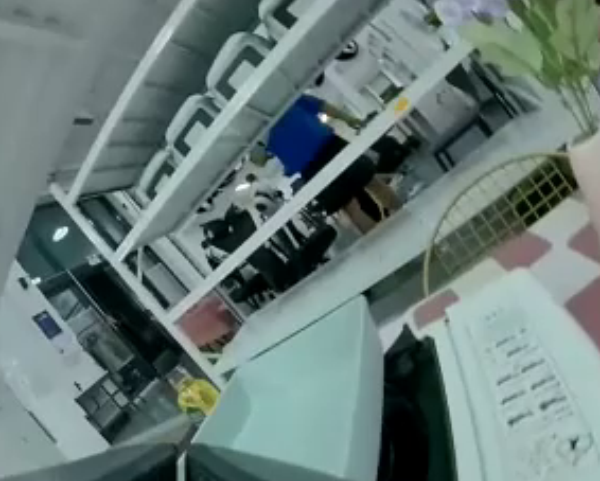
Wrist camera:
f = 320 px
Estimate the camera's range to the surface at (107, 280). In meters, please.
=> Relative to the camera, the surface at (107, 280) sits at a depth of 4.990 m.
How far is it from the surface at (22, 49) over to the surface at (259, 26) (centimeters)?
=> The segment joining the surface at (22, 49) and the surface at (259, 26) has a length of 143.9 cm.
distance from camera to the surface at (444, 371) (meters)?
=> Measured from the camera, the surface at (444, 371) is 0.212 m away.
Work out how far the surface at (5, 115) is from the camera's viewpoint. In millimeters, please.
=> Measured from the camera, the surface at (5, 115) is 1576 mm away.
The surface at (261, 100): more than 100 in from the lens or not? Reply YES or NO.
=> NO
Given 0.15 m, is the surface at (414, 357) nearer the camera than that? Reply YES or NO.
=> NO
